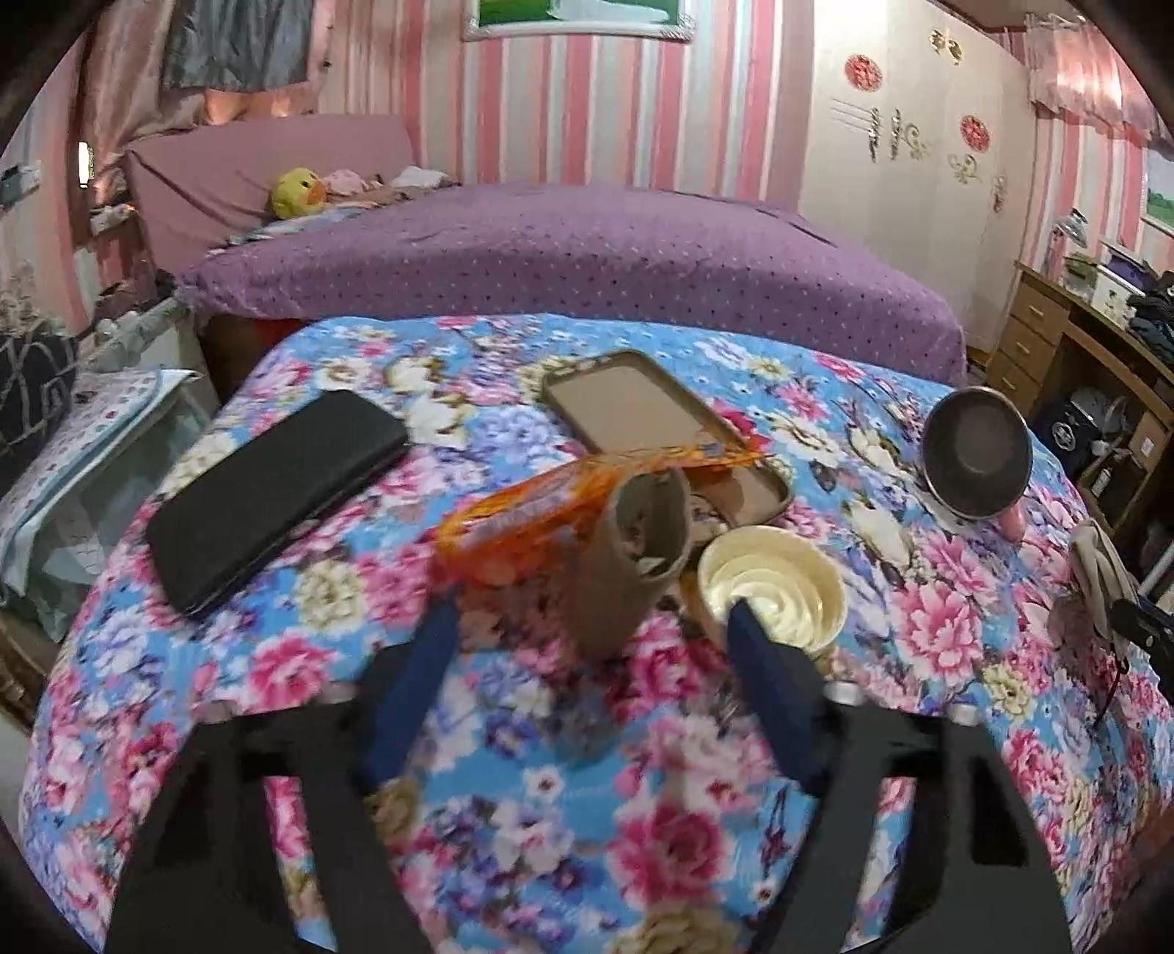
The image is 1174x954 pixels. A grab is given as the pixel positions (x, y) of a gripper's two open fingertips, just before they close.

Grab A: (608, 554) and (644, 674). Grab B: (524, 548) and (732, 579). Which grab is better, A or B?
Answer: B

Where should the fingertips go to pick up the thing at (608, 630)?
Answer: [[550, 555], [705, 581]]

